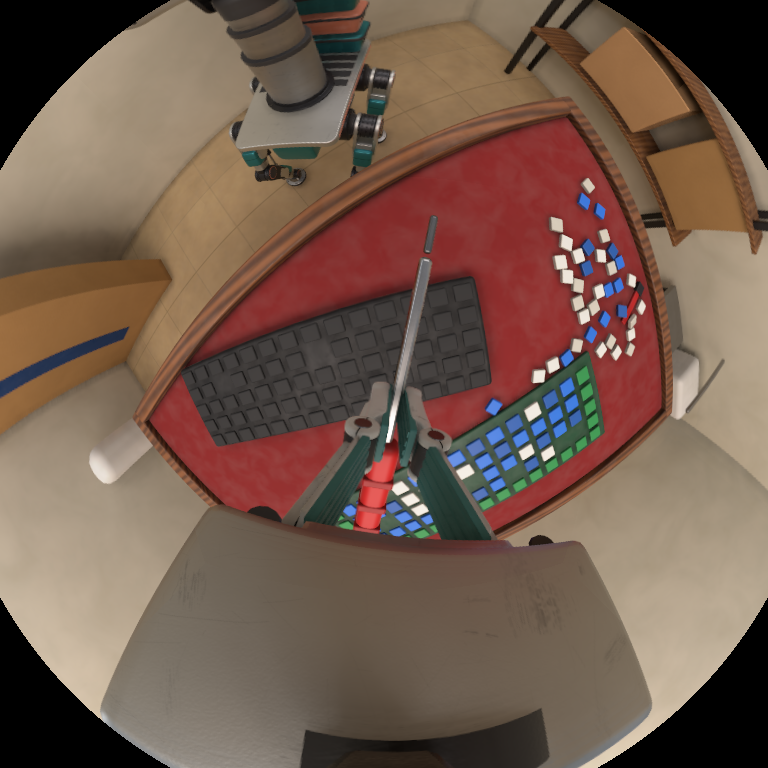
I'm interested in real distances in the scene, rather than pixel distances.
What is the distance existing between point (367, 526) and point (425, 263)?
0.688 feet

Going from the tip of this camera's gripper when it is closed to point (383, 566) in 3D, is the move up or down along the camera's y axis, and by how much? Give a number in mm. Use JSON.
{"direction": "down", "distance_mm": 17}

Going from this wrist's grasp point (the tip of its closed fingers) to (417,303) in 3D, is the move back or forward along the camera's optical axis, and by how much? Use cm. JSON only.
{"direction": "back", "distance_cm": 2.3}

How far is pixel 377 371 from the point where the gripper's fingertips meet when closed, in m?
0.285

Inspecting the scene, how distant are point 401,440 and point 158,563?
168.7 cm

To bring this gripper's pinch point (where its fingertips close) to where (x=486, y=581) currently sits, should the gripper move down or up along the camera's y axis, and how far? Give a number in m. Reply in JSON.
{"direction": "down", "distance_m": 0.022}

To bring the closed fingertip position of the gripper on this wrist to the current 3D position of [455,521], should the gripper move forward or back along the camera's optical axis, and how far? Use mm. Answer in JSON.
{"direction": "back", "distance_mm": 86}

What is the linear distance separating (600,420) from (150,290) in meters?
1.928

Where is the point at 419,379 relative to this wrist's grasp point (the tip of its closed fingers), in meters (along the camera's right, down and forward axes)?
(0.055, -0.025, 0.286)

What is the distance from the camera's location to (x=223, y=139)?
78.3cm

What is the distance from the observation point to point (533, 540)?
0.180ft

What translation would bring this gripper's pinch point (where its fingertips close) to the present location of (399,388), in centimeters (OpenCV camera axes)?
(0.3, -1.5, -0.3)

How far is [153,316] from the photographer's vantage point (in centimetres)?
114.0

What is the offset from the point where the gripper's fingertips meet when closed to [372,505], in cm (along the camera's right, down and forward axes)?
(-1.6, 8.1, 2.7)

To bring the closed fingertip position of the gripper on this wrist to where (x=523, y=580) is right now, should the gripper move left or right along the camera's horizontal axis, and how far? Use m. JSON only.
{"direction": "right", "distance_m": 0.022}

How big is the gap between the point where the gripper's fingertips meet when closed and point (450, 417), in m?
0.366

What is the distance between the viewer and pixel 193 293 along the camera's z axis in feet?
3.627

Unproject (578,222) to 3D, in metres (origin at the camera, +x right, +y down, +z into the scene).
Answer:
(0.387, -0.321, 0.356)

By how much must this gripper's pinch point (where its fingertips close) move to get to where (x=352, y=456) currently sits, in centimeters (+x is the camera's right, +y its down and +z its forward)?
(-1.9, 1.1, -7.1)

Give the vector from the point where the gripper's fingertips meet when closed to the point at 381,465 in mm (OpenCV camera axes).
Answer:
(-9, 40, 11)
